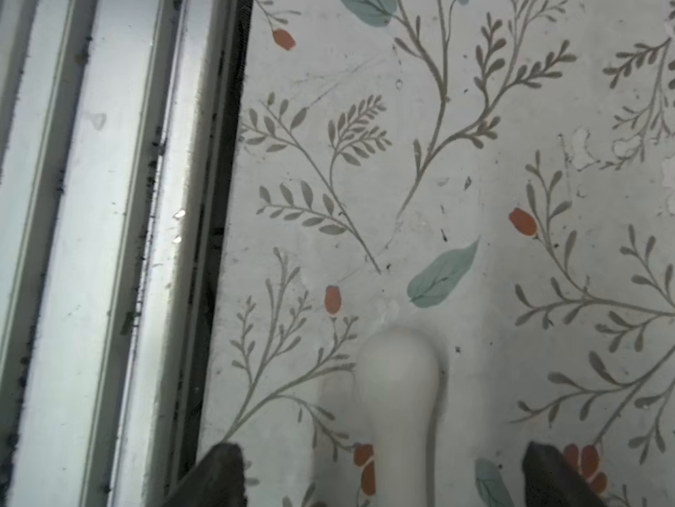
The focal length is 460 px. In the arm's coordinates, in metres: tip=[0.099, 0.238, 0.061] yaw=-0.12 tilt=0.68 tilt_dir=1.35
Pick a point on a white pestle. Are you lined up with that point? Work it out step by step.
White pestle: at (396, 360)
Going straight down, the gripper lands at: (369, 432)
Offset right in the picture ~ 0.007 m
Offset up in the picture ~ 0.019 m
Picture right, in the arm's axes = (cos(yaw), sin(yaw)) = (cos(-0.12), sin(-0.12)) = (0.993, -0.120)
Picture up, in the arm's axes = (-sin(yaw), cos(yaw)) = (0.120, 0.993)
Move = offset right * picture right + offset up * picture up = 0.007 * (0.993, -0.120) + 0.019 * (0.120, 0.993) = (0.009, 0.018) m
Target = tip + move = (0.099, 0.238) + (0.009, 0.018) = (0.108, 0.256) m
Distance to move = sqrt(0.009**2 + 0.018**2) = 0.02012 m
Lined up (within 0.02 m)? 0.02012 >= 0.02, so no
